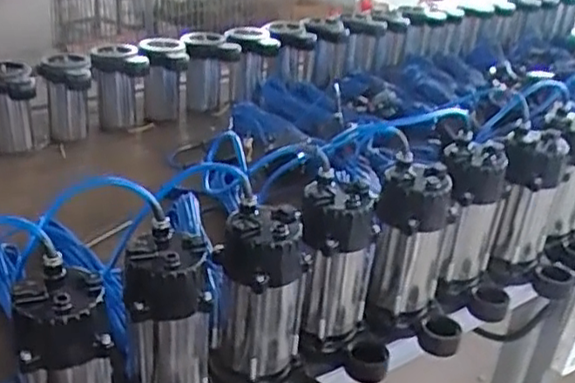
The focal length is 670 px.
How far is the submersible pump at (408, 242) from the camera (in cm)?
92.7
